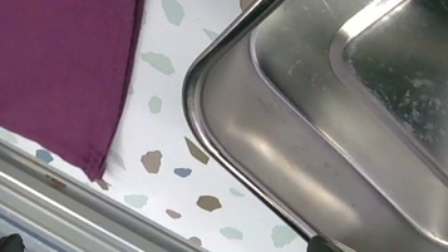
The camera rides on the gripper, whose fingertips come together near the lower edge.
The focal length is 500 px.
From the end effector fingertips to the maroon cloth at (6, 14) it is 158 millimeters.
